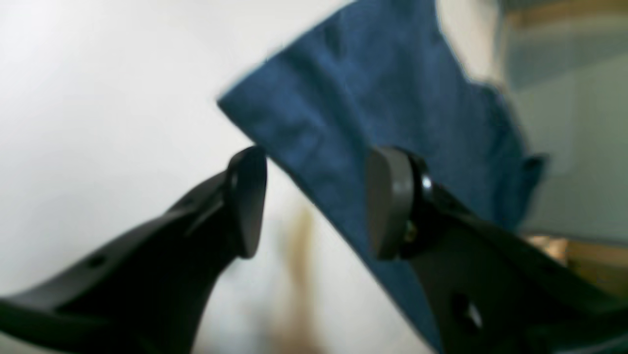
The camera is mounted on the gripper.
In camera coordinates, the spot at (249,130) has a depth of 5.6 inches.
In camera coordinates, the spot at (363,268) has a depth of 8.1 inches.
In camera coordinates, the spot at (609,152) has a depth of 15.3 inches.
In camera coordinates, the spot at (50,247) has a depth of 3.7 inches.
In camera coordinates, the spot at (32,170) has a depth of 3.6 inches.
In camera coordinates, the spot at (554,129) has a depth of 17.4 inches.
